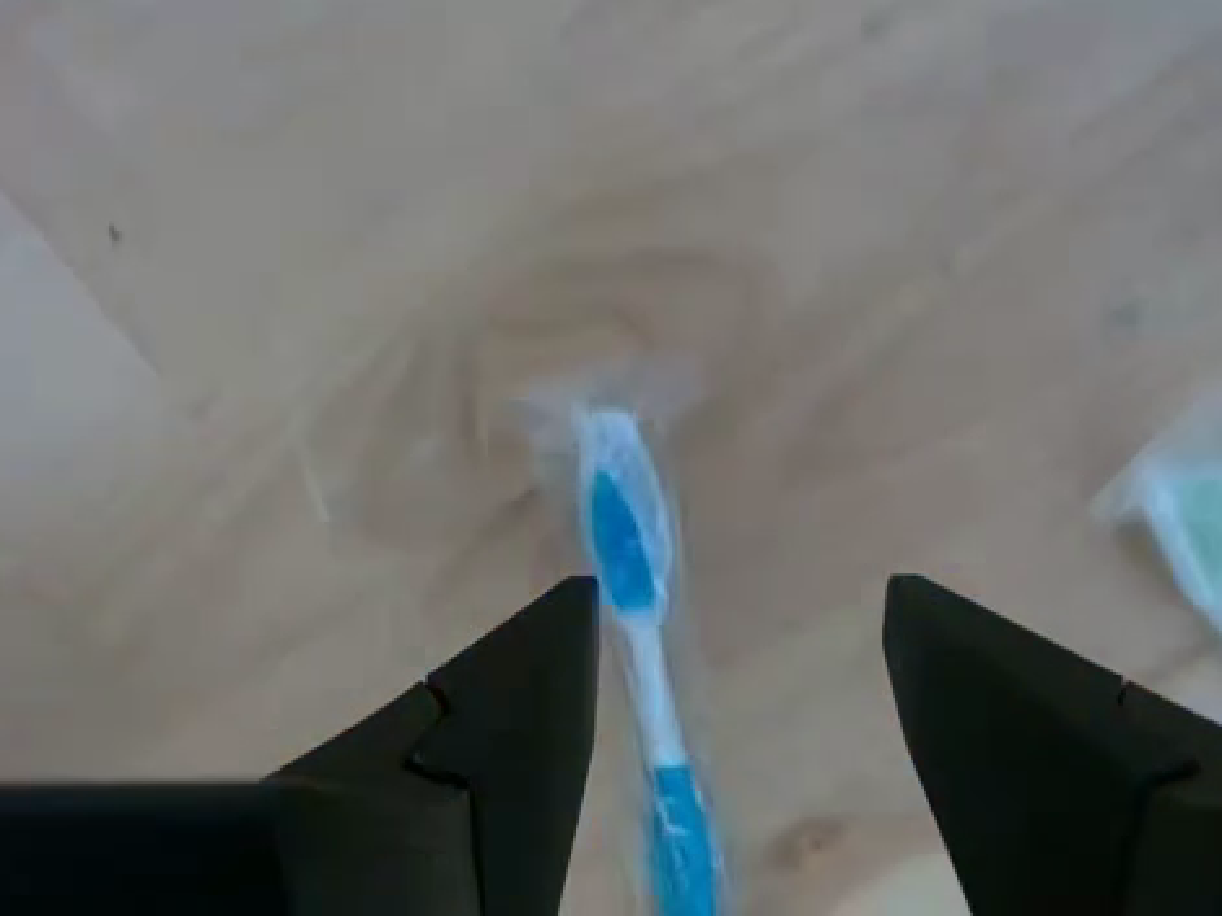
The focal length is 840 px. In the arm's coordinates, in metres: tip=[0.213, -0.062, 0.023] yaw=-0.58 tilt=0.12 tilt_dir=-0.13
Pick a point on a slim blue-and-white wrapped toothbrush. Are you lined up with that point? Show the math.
Slim blue-and-white wrapped toothbrush: at (634, 605)
Going straight down, the gripper lands at: (694, 501)
Gap right in the image ≈ -0.011 m
Gap up in the image ≈ -0.019 m
Image right, in the arm's axes = (cos(yaw), sin(yaw)) = (cos(-0.58), sin(-0.58)) = (0.836, -0.548)
Image up, in the arm's axes = (-sin(yaw), cos(yaw)) = (0.548, 0.836)
Move = gap right * image right + gap up * image up = -0.011 * (0.836, -0.548) + (-0.019) * (0.548, 0.836) = (-0.020, -0.010) m
Target = tip + move = (0.213, -0.062) + (-0.020, -0.010) = (0.193, -0.072) m
Distance to move = sqrt((-0.020)^2 + (-0.010)^2) = 0.022 m
Lined up (within 0.02 m)? 0.022 >= 0.02, so no
